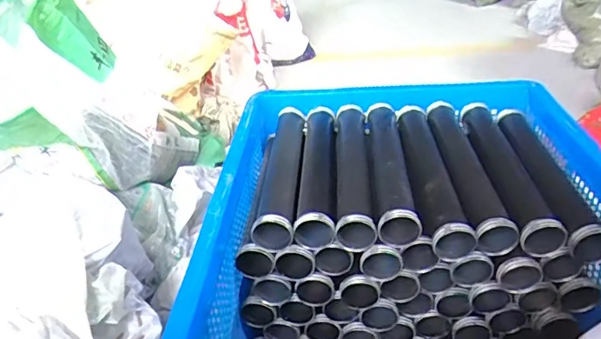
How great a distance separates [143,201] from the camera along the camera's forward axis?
108.6 centimetres

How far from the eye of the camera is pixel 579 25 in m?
1.792

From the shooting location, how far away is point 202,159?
1.359 meters

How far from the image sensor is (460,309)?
74.7 centimetres

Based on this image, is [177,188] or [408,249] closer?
[408,249]

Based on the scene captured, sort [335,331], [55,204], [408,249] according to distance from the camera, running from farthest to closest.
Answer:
[55,204] → [335,331] → [408,249]

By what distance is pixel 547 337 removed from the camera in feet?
2.455

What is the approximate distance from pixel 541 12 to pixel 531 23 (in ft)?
0.279

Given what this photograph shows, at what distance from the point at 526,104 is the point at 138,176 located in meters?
0.804

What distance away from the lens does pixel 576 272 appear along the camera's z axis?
0.676m

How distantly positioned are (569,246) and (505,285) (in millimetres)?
98

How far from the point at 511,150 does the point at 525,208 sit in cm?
10.6

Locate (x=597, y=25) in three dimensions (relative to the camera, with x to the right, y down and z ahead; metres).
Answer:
(1.002, -0.484, 1.646)

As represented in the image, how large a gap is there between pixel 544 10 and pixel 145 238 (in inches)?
75.35

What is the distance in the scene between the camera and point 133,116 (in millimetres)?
1006

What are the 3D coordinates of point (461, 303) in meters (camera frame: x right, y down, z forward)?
(0.245, 0.204, 0.742)

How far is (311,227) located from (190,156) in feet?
2.303

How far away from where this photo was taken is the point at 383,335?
2.502 feet

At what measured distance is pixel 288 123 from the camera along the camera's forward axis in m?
0.930

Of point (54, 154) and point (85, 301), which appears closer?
point (85, 301)

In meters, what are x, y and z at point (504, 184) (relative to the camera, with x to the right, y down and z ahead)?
(0.335, 0.025, 0.805)

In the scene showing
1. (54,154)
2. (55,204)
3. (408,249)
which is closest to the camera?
(408,249)

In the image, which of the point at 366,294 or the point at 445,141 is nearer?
the point at 366,294
